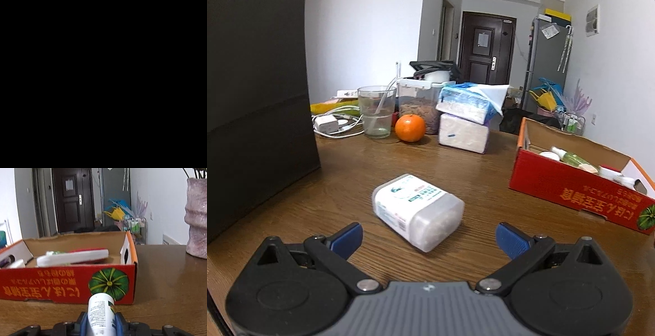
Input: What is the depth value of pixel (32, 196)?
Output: 9.8 ft.
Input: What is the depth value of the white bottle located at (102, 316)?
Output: 0.4 ft.
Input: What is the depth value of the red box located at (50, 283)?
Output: 0.8 ft.
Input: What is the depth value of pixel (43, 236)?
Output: 12.0 ft.
